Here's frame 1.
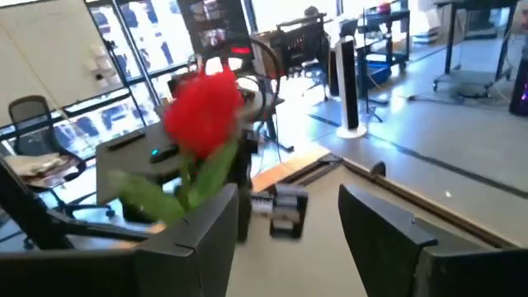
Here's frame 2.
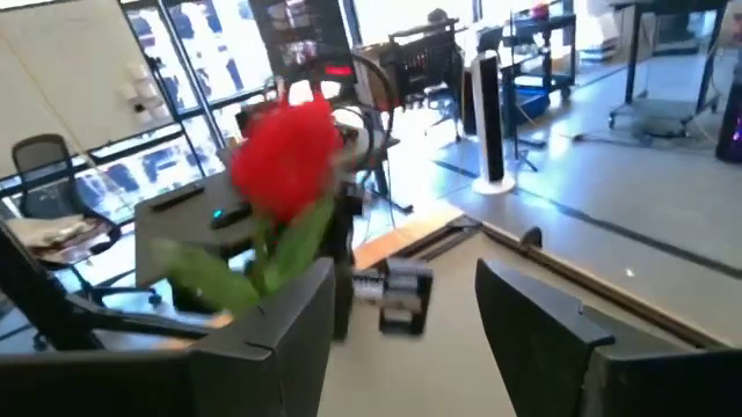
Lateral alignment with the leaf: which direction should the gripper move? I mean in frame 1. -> Left
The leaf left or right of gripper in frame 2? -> Left
